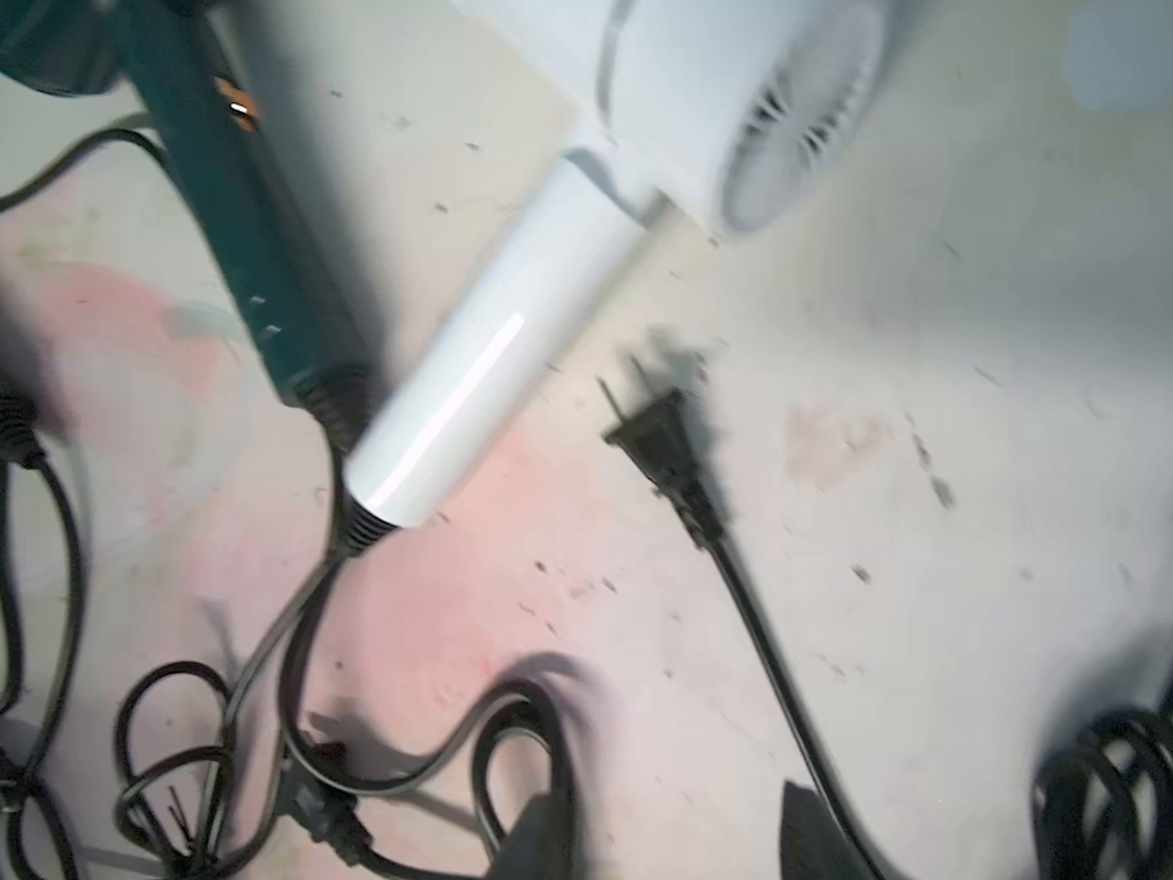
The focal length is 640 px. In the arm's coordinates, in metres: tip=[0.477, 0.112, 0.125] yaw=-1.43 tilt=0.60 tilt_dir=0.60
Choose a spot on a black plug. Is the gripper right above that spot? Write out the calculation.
Black plug: pixel (655, 436)
Going straight down, the gripper lands at: (755, 649)
Offset right in the image ≈ -0.030 m
Offset up in the image ≈ 0.062 m
Image right, in the arm's axes = (cos(yaw), sin(yaw)) = (cos(-1.43), sin(-1.43)) = (0.140, -0.990)
Image up, in the arm's axes = (-sin(yaw), cos(yaw)) = (0.990, 0.140)
Move = offset right · image right + offset up · image up = -0.030 · (0.140, -0.990) + 0.062 · (0.990, 0.140) = (0.057, 0.038) m
Target = tip + move = (0.477, 0.112) + (0.057, 0.038) = (0.534, 0.150) m
Distance to move = √(0.057² + 0.038²) = 0.069 m
Lined up (within 0.02 m)? 0.069 ≥ 0.02, so no
